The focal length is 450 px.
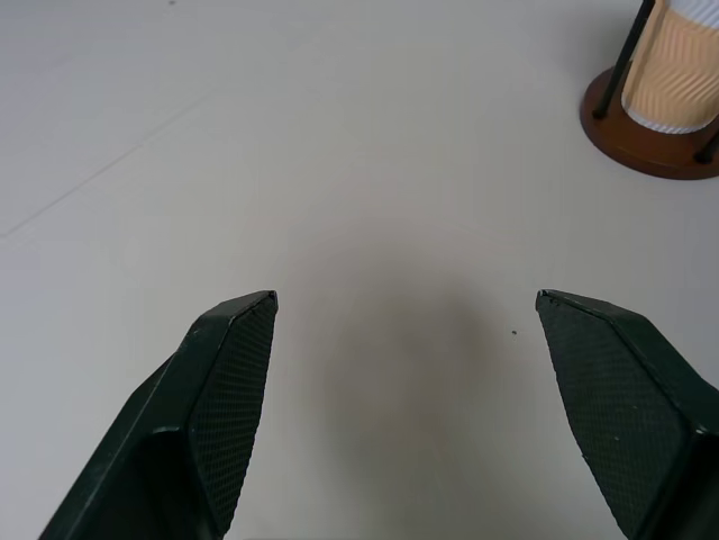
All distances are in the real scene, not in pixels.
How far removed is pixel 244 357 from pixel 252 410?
1.1cm

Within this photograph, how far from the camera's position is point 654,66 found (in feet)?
0.871

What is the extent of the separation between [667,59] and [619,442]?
0.278 metres

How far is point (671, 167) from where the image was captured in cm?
27.2

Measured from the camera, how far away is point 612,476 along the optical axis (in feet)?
0.237

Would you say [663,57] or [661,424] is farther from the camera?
[663,57]

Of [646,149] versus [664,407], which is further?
[646,149]

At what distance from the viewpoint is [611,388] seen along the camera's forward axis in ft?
0.239

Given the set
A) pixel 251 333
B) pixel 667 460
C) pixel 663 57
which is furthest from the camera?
pixel 663 57

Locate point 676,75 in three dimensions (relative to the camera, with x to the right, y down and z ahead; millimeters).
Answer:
(188, -116, 258)

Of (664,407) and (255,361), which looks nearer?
(664,407)

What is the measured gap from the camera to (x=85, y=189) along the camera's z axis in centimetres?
31.8

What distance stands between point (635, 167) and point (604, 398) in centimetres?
26.1

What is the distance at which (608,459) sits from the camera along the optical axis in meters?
0.073

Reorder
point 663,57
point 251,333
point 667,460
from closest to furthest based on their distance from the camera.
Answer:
point 667,460
point 251,333
point 663,57

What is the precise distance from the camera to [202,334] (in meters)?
0.073

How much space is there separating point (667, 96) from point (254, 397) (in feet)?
1.017

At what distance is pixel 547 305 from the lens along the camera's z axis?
101 mm

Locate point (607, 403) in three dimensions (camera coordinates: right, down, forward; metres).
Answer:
(0.042, 0.022, 0.074)

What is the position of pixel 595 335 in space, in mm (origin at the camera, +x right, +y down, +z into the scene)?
(42, 11, 78)

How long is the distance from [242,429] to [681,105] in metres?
0.319

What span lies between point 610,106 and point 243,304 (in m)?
0.311

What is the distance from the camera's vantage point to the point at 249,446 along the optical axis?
0.080 meters
